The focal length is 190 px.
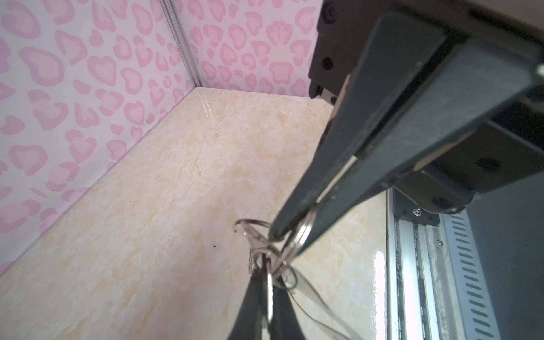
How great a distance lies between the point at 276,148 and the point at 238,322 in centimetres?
46.9

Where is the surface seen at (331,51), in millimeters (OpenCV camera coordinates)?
(33, -54, 93)

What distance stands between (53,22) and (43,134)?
234 mm

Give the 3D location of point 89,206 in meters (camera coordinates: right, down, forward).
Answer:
(-0.435, 0.085, 0.475)

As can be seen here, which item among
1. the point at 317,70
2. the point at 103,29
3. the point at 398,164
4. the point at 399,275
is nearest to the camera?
the point at 398,164

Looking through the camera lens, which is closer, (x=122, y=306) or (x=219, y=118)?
(x=122, y=306)

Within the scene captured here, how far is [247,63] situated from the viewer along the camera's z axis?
0.715 metres

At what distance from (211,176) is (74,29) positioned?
0.460m

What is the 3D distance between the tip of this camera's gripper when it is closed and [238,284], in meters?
0.274

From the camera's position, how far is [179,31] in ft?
2.262

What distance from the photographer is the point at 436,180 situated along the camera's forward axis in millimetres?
90

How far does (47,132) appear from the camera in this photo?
440 mm

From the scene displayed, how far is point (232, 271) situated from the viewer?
0.343 m

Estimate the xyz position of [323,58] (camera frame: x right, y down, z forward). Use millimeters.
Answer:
(31, -54, 99)

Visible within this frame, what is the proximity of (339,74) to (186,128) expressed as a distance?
61.1 centimetres

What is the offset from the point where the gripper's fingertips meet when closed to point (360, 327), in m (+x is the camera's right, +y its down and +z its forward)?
(0.141, 0.163, 0.182)

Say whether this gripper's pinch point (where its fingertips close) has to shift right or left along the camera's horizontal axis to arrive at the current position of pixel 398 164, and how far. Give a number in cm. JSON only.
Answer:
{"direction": "right", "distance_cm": 3.8}

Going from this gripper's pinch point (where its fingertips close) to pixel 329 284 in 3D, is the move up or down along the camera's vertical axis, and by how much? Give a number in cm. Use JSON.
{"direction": "down", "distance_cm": 12.5}

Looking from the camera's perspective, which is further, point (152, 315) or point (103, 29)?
point (103, 29)

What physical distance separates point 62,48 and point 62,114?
0.139 meters

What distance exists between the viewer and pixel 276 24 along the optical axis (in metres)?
0.593

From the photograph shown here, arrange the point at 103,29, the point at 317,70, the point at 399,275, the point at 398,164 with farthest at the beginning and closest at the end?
the point at 103,29, the point at 399,275, the point at 317,70, the point at 398,164

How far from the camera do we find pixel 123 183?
0.509m

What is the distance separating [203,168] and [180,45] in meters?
0.507

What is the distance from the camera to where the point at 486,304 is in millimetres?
273

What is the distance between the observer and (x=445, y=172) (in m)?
0.090

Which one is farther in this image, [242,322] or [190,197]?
[190,197]
